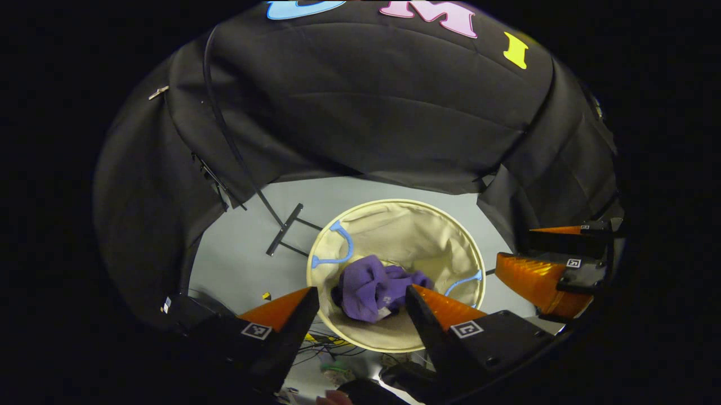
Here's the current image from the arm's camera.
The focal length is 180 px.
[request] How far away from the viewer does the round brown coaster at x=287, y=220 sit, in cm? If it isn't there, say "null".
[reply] null
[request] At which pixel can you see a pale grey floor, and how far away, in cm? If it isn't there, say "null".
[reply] x=242, y=252, 82.9 centimeters
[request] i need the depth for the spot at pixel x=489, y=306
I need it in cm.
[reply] approximately 79.0 centimeters
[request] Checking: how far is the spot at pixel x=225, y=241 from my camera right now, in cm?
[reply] approximately 84.3 centimeters
